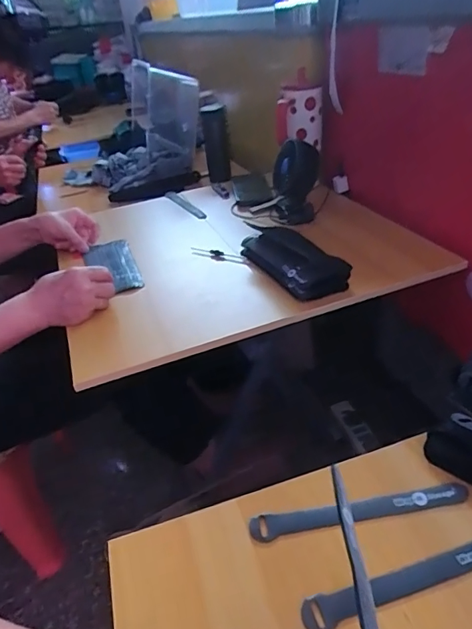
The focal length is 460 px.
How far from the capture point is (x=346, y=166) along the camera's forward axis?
1.05 m

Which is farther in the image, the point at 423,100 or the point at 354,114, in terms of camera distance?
the point at 354,114

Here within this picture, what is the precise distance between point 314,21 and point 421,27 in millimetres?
458

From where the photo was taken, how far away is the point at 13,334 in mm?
660

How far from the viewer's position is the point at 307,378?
3.893 feet

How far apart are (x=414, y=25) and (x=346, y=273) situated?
0.59 m

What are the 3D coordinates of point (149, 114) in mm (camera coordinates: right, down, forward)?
(-488, -1132, 2592)

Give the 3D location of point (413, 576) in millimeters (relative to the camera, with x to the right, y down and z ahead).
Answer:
(144, 214, 372)

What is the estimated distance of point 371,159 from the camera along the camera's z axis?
3.254 feet

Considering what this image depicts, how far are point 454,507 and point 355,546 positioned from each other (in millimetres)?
150

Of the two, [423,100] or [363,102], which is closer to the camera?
[423,100]

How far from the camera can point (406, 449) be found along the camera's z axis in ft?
1.55

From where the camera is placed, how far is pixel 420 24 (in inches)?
34.96

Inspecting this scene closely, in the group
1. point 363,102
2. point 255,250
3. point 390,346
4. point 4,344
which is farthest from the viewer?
point 390,346

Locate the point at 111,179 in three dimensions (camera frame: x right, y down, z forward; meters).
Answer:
(-0.437, -0.472, 1.602)

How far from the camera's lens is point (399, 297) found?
1101 millimetres

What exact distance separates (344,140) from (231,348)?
0.61 meters

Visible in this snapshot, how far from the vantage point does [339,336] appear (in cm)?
115.8

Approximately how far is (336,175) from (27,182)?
1256 mm

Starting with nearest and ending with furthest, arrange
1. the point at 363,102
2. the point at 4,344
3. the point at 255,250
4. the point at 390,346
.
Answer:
the point at 4,344
the point at 255,250
the point at 363,102
the point at 390,346

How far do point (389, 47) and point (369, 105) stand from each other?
116 mm

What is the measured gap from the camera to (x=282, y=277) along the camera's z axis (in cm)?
72.2
